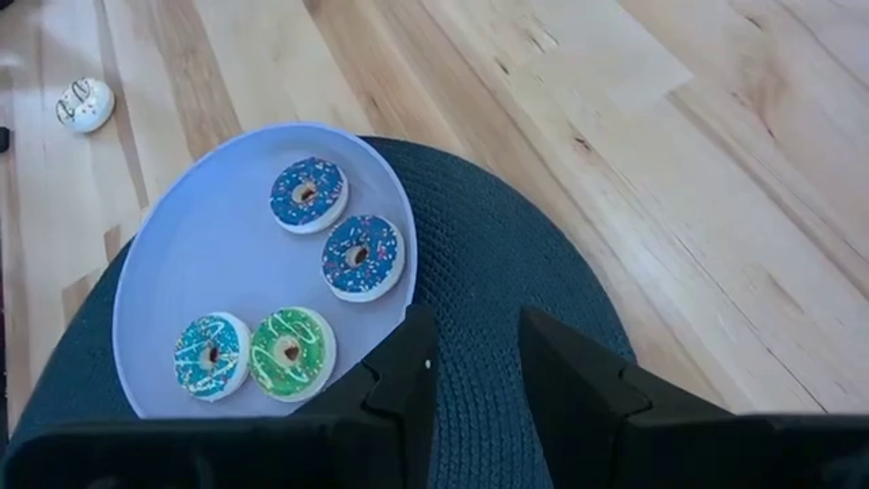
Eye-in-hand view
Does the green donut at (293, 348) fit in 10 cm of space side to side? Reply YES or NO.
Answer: YES
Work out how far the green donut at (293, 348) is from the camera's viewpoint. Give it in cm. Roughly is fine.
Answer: Around 23 cm
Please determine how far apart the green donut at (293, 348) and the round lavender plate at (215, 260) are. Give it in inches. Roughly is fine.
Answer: Around 4 in
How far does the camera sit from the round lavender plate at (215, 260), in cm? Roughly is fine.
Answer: Around 28 cm
